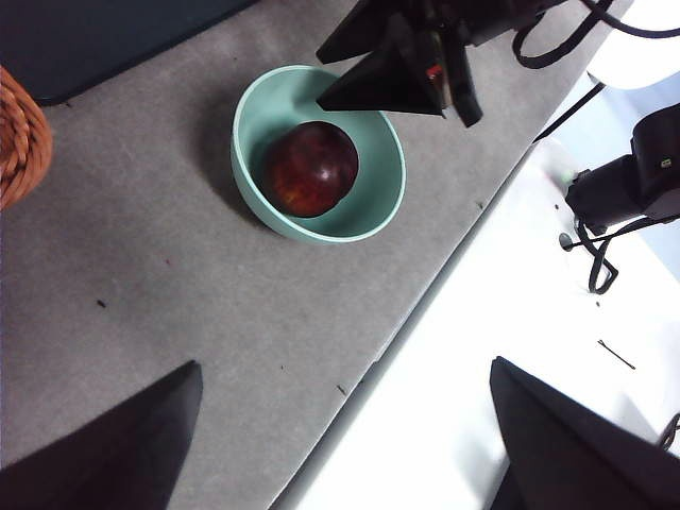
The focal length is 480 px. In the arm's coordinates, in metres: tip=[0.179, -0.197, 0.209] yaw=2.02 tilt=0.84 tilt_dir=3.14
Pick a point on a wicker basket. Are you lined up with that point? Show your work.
Wicker basket: pixel (24, 130)
Where the gripper would land if lowered vertically: (209, 414)
Offset right in the picture ≈ -0.106 m
Offset up in the picture ≈ 0.116 m
Picture right, in the arm's axes = (cos(yaw), sin(yaw)) = (cos(2.02), sin(2.02)) = (-0.434, 0.901)
Picture up, in the arm's axes = (-sin(yaw), cos(yaw)) = (-0.901, -0.434)
Move = offset right * picture right + offset up * picture up = -0.106 * (-0.434, 0.901) + 0.116 * (-0.901, -0.434) = (-0.059, -0.146) m
New position = tip + move = (0.179, -0.197) + (-0.059, -0.146) = (0.120, -0.343) m
Length of the move = sqrt((-0.059)^2 + (-0.146)^2) = 0.157 m
Lined up (within 0.02 m)? 0.157 >= 0.02, so no
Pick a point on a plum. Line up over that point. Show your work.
Plum: pixel (310, 172)
Where the gripper would land if lowered vertically: (209, 414)
Offset right in the picture ≈ 0.038 m
Offset up in the picture ≈ 0.141 m
Picture right, in the arm's axes = (cos(yaw), sin(yaw)) = (cos(2.02), sin(2.02)) = (-0.434, 0.901)
Picture up, in the arm's axes = (-sin(yaw), cos(yaw)) = (-0.901, -0.434)
Move = offset right * picture right + offset up * picture up = 0.038 * (-0.434, 0.901) + 0.141 * (-0.901, -0.434) = (-0.144, -0.027) m
New position = tip + move = (0.179, -0.197) + (-0.144, -0.027) = (0.035, -0.224) m
Length of the move = sqrt((-0.144)^2 + (-0.027)^2) = 0.147 m
Lined up to begin with (within 0.02 m)? 0.147 >= 0.02, so no
